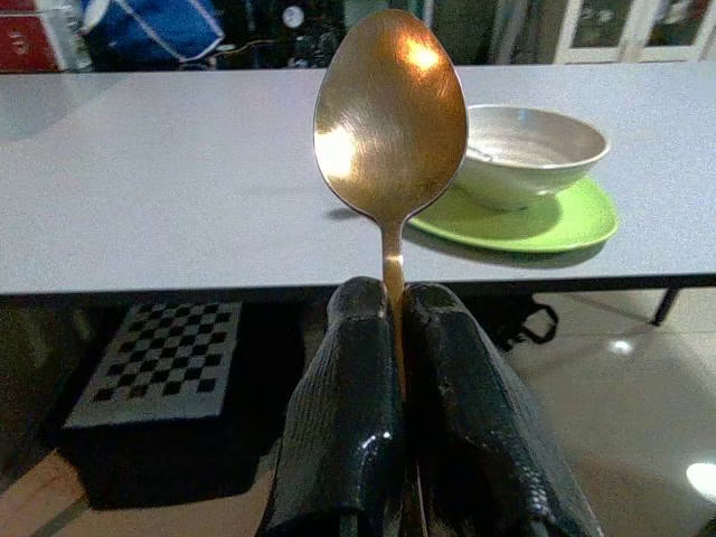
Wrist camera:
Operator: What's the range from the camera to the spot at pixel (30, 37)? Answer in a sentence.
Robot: The depth is 0.863 m.
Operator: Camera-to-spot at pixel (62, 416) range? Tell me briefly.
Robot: Around 0.768 m.
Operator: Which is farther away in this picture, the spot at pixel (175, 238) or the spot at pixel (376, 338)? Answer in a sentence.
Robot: The spot at pixel (175, 238) is further away.
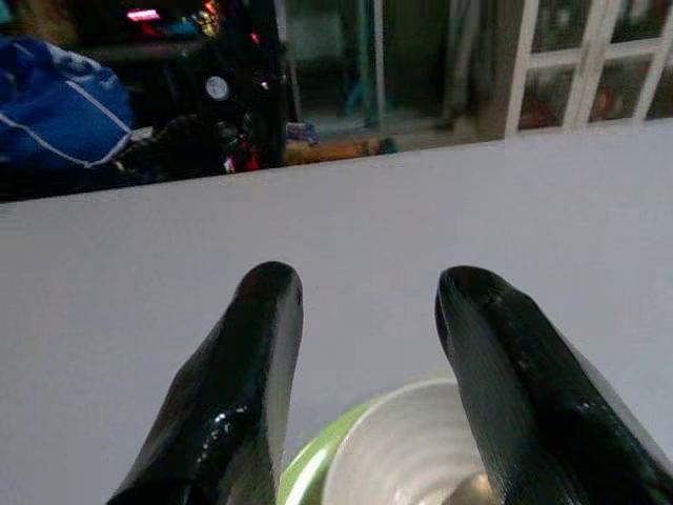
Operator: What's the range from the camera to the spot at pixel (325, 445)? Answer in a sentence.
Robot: The depth is 0.287 m.
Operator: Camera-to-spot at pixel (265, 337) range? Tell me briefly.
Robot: Around 0.069 m.
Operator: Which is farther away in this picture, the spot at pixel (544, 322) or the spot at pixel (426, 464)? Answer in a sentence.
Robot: The spot at pixel (426, 464) is further away.
